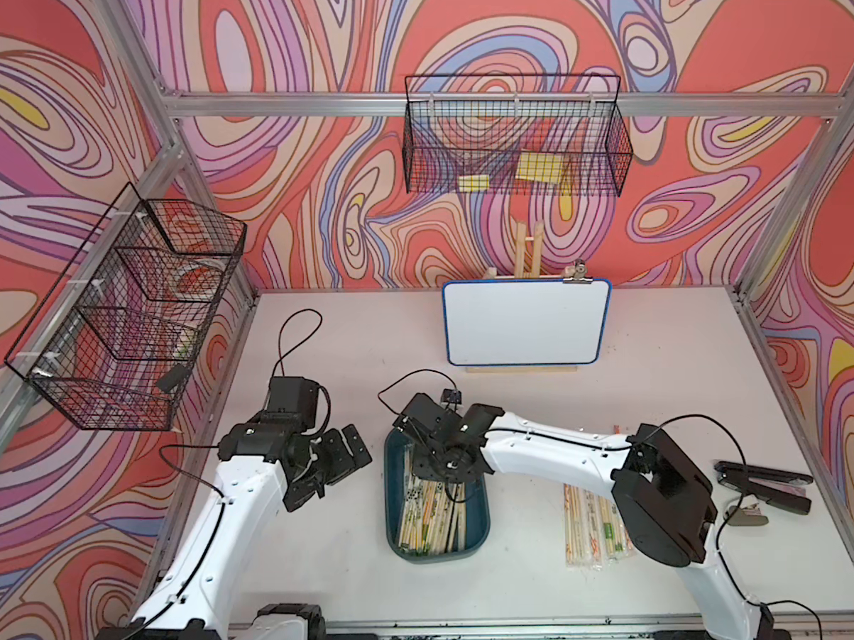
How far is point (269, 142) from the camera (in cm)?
98.2
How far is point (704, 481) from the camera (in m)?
0.561
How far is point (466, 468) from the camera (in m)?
0.655
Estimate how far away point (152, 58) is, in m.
0.855
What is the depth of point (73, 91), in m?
0.730
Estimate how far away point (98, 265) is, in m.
0.734
